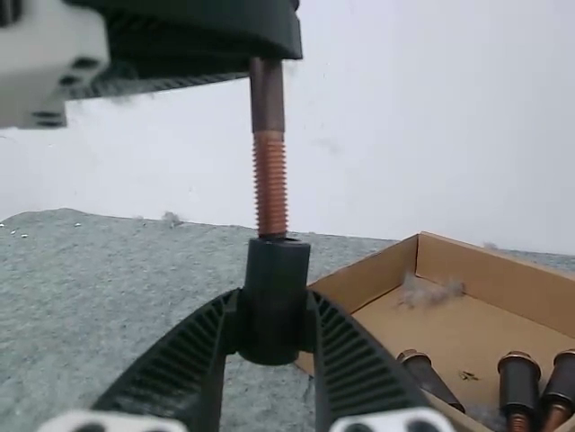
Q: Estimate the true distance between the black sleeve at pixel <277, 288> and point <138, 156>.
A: around 47.4 cm
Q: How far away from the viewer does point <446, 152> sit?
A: around 38.0 cm
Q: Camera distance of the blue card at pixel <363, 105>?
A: not in frame
